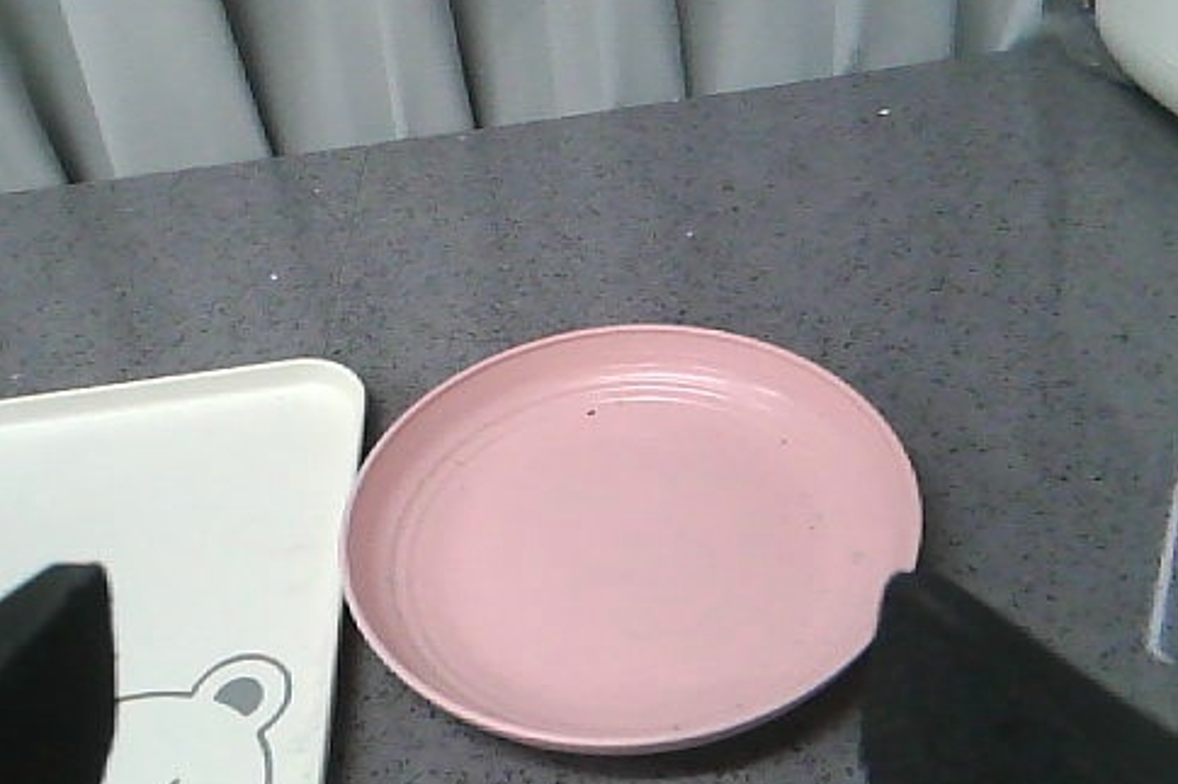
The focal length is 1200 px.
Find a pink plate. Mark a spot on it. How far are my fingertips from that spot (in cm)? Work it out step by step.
Where the fingertips would meet: at (504, 656), depth ≈ 12.0 cm
Pink plate: at (630, 537), depth ≈ 43.5 cm
Forward = object depth - fingertip depth = 43.5 - 12.0 = 31.5 cm
Right of the fingertips ≈ 4.6 cm
Down from the fingertips ≈ 3.6 cm
Straight-line distance = √(forward² + right² + down²) = √(31.5² + 4.6² + 3.6²) = 32.0 cm
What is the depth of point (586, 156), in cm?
68.9
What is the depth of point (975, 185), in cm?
60.0
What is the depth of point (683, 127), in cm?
70.0
